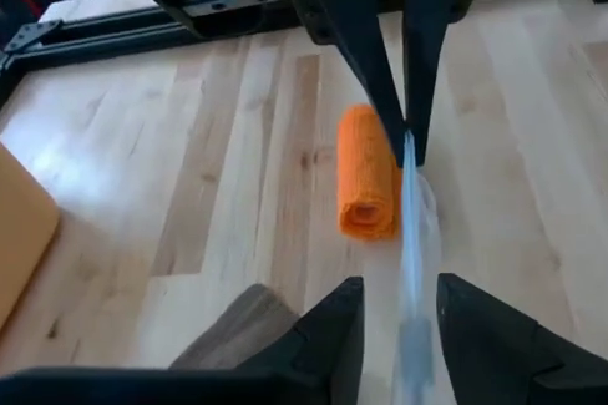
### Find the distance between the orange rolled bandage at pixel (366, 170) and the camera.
295mm.

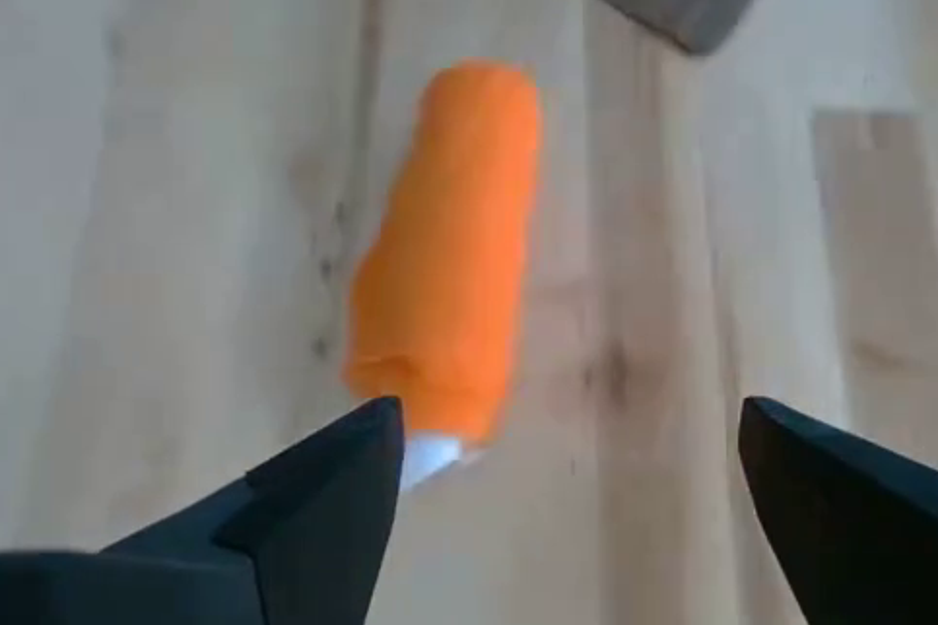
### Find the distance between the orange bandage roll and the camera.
176mm.

